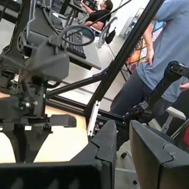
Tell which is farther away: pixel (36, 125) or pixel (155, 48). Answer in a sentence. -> That's pixel (155, 48).
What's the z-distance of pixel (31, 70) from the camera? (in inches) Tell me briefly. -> Somewhere near 11.7 inches.
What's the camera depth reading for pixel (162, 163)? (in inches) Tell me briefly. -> Around 2.2 inches.
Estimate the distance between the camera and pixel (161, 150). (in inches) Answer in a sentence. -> It's 2.5 inches away.
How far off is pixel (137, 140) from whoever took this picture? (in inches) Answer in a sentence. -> Pixel (137, 140) sits about 3.3 inches away.
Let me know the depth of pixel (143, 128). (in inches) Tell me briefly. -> Close to 3.5 inches.
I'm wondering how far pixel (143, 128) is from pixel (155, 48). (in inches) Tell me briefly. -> Looks like 41.0 inches.
